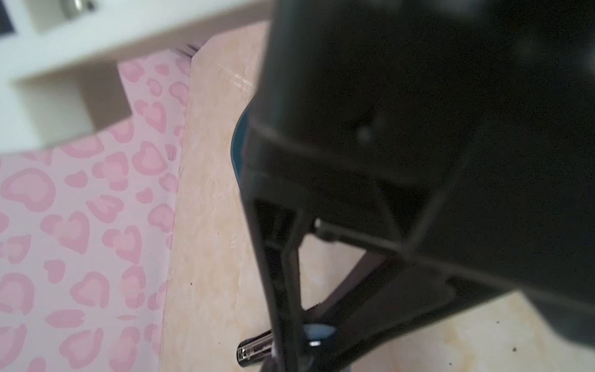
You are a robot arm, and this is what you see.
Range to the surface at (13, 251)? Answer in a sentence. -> I'd say 47.4 cm.
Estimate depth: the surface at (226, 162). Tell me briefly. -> Estimated at 55.1 cm.
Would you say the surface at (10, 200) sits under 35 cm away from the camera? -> no
